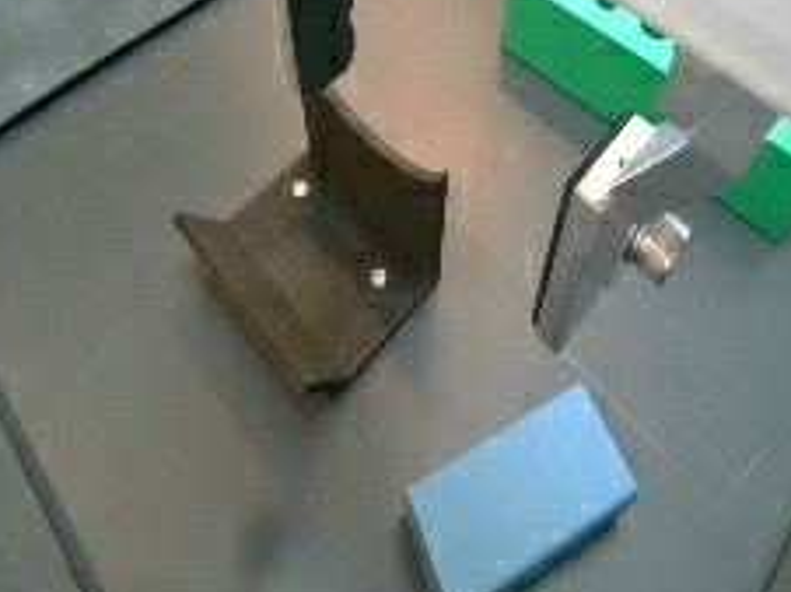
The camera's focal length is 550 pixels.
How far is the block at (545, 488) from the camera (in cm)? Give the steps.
True size: about 10.0 cm
Edge pixels: (426, 563), (613, 446)
Size in the image = sqrt((613 - 426)^2 + (563 - 446)^2) = 221 px
Distance = focal length * true size / size in the image = 550 * 10.0 / 221 = 24.9 cm
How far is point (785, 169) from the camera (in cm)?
33.4
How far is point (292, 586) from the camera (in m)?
0.267
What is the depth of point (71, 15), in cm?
41.1
